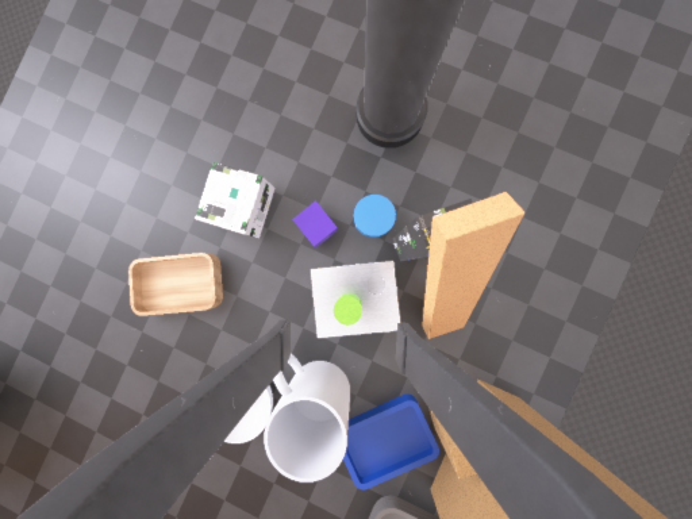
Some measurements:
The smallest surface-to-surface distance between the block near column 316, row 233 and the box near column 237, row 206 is 0.04 metres.
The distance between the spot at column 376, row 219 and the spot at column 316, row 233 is 0.08 metres.
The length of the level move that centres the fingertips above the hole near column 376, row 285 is 0.03 metres.
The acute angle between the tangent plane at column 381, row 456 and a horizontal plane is 0°.
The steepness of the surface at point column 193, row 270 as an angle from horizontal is 0°.
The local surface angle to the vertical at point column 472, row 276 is 31°.
